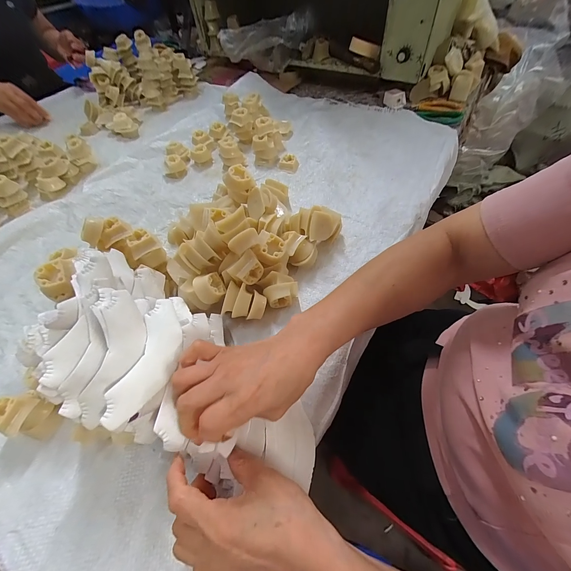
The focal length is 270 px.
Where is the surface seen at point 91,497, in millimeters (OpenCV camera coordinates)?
(-185, 202, 254)

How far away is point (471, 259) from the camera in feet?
0.864

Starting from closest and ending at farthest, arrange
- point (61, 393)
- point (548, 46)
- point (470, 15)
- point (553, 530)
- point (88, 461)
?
point (553, 530), point (61, 393), point (88, 461), point (470, 15), point (548, 46)

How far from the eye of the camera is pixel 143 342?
9.73 inches

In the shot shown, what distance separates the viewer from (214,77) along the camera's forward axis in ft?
2.810

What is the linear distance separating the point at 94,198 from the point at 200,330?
0.407 m

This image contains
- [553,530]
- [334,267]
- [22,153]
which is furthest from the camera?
[22,153]

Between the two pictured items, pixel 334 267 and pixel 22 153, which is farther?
pixel 22 153

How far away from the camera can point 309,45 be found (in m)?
0.724

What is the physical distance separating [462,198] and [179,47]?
4.148 feet

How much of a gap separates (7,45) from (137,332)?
1.207 meters

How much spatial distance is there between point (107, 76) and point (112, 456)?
36.76 inches

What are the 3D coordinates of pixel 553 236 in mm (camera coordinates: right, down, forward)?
(214, -39, 213)

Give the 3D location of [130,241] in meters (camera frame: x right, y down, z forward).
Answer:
(-0.204, -0.058, 0.352)

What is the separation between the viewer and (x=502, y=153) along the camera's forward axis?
3.465 feet

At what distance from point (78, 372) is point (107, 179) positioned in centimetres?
47.9

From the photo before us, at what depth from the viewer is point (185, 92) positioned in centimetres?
78.5

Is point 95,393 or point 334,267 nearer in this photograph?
point 95,393

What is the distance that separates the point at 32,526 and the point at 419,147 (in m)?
0.781

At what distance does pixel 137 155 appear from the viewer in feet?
1.948

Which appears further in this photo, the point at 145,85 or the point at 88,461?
the point at 145,85

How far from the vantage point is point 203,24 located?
2.662ft

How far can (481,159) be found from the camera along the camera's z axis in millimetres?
1022
